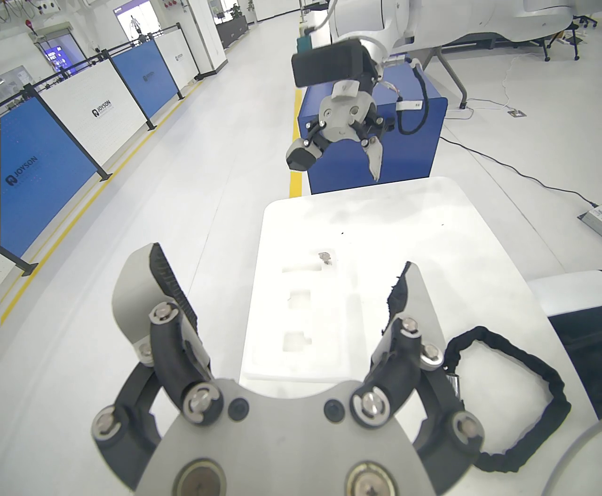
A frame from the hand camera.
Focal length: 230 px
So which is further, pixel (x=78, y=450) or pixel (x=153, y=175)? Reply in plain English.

Pixel (x=153, y=175) sits farther back.

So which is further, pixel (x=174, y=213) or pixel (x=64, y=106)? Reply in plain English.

Pixel (x=64, y=106) sits farther back.

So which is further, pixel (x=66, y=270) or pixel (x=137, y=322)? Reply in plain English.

Pixel (x=66, y=270) sits farther back.

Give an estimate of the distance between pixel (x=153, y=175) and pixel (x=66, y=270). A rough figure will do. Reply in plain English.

Somewhere around 1.3 m.

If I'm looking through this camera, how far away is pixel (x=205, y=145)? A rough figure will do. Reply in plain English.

2.8 m from the camera.

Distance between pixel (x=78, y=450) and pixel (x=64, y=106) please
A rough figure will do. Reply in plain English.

Roughly 3.4 m in a straight line.

